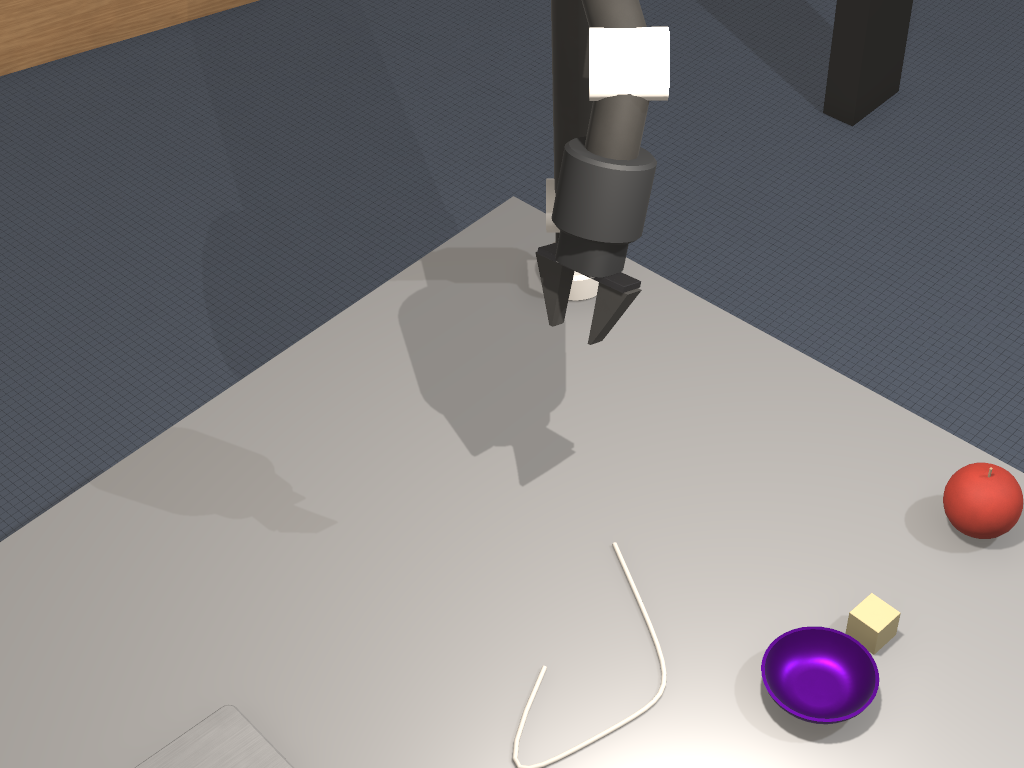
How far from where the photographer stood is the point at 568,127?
1550 millimetres

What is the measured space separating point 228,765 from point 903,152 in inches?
86.68

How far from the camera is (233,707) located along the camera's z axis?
4.448 ft

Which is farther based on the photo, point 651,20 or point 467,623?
point 651,20

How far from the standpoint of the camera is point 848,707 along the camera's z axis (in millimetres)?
1346

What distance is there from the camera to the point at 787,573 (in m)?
1.458

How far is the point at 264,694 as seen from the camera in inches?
54.29

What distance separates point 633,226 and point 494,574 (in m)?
0.366

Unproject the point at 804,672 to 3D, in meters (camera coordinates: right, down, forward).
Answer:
(0.246, 0.243, 1.375)

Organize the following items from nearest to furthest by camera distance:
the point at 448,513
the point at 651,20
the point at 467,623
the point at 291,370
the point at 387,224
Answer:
the point at 467,623
the point at 448,513
the point at 291,370
the point at 387,224
the point at 651,20

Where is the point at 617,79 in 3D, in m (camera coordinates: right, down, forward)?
(0.079, -0.229, 1.228)

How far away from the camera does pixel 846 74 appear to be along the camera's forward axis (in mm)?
3140

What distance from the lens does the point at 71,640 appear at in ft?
4.678

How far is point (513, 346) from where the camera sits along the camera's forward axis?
5.531ft

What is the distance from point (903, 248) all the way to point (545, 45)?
943mm

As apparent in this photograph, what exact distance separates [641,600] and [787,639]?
5.27 inches
